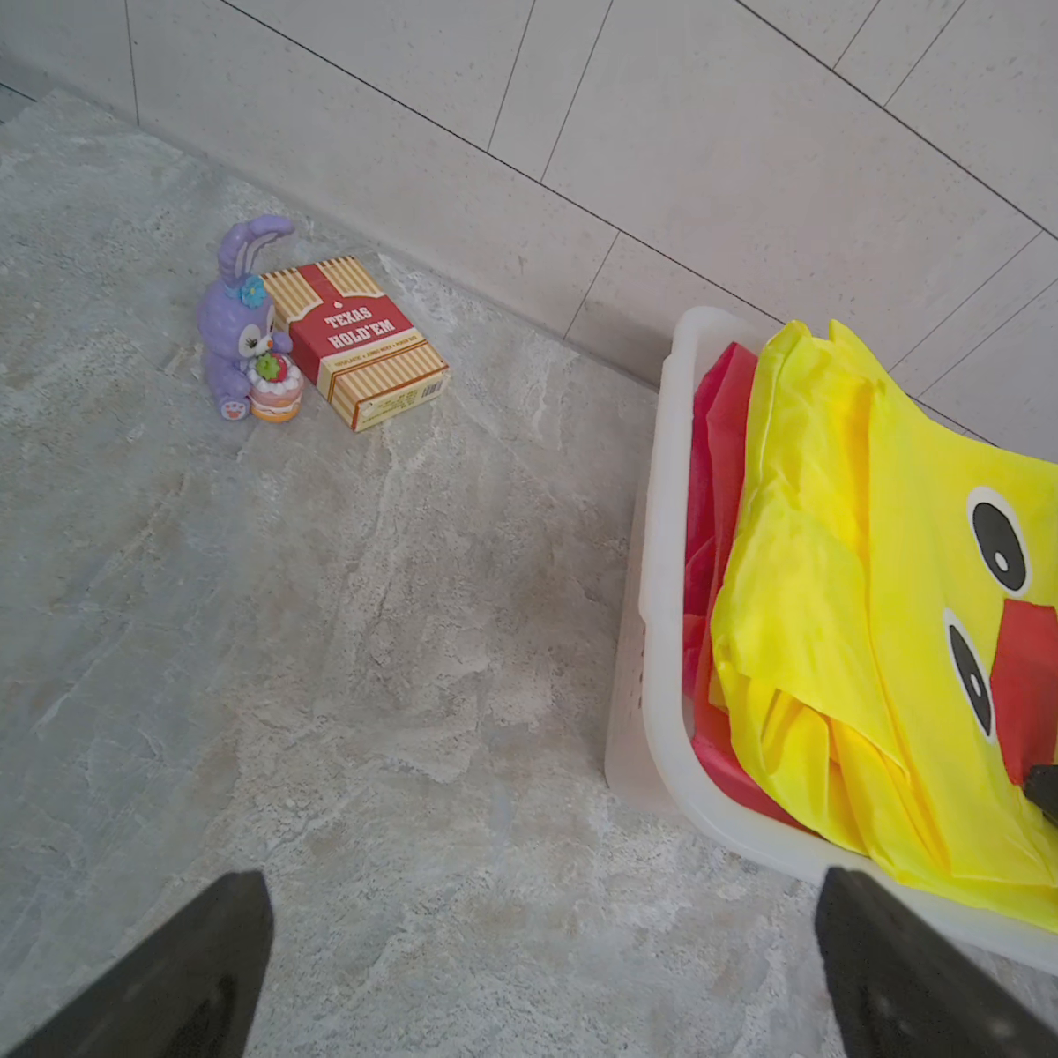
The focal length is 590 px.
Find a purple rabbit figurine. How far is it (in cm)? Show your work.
Position in the image: (233, 317)
Edge pixels: (240, 418), (247, 222)
Apparent size = sqrt((247 - 240)^2 + (418 - 222)^2) = 196 px
Real size: about 8.8 cm
Distance = focal length * real size / apparent size = 590 * 8.8 / 196 = 26.5 cm
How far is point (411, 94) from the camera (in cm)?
35.1
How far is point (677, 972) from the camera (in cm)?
25.1
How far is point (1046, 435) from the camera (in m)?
0.485
